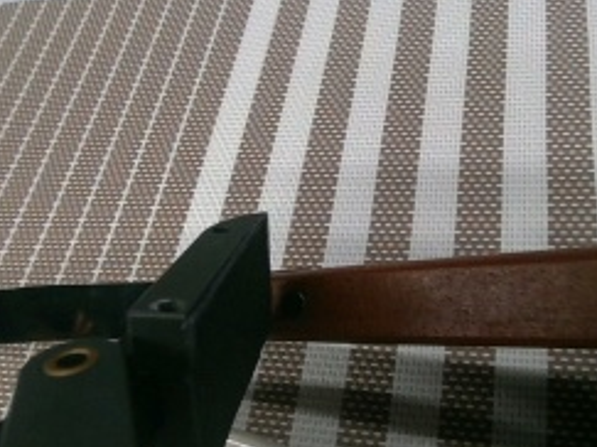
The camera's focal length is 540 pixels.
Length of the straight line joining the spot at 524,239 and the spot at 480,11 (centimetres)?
My estimate is 7.9 centimetres.
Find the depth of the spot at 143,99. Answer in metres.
About 0.195 metres from the camera.
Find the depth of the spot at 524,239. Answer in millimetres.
The camera is 125 millimetres from the spot at 524,239.
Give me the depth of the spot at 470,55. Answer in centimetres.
The camera is 15.3 centimetres from the spot at 470,55.
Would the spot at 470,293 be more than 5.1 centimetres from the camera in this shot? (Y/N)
Y
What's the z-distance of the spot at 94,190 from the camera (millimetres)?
About 184 millimetres from the camera.
